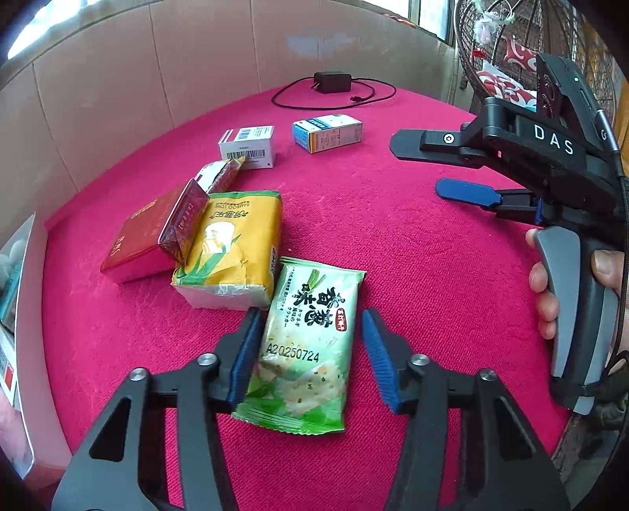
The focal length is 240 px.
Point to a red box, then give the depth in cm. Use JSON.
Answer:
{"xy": [153, 232], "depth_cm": 10.5}

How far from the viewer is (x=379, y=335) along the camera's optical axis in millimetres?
92

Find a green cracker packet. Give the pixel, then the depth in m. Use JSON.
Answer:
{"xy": [307, 346], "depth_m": 0.105}

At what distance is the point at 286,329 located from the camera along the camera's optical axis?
111mm

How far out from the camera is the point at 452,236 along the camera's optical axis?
160mm

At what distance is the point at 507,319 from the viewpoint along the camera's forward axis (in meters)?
0.115

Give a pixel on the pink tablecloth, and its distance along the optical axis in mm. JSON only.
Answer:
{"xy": [413, 252], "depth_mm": 152}

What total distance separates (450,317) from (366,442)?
8.4 centimetres

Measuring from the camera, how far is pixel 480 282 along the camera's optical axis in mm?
134

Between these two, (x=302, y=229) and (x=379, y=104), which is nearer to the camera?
(x=302, y=229)

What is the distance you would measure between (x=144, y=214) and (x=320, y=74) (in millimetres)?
417

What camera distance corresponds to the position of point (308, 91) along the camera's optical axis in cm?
40.4

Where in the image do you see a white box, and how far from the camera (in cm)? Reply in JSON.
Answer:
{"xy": [248, 147], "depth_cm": 19.7}

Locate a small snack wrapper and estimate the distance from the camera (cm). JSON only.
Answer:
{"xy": [220, 177], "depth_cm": 17.5}

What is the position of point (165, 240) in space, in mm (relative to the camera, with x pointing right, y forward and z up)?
(-71, 103, 8)

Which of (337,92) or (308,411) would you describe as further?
(337,92)

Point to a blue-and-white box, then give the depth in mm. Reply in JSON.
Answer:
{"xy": [328, 132], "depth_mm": 221}

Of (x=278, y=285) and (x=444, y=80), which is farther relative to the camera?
(x=444, y=80)

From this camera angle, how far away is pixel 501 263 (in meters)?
0.143

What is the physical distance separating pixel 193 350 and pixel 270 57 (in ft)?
1.749

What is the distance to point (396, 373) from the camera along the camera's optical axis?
71mm

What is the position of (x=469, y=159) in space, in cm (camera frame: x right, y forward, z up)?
(7.4, 9.0, 4.6)

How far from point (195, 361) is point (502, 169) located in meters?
0.152
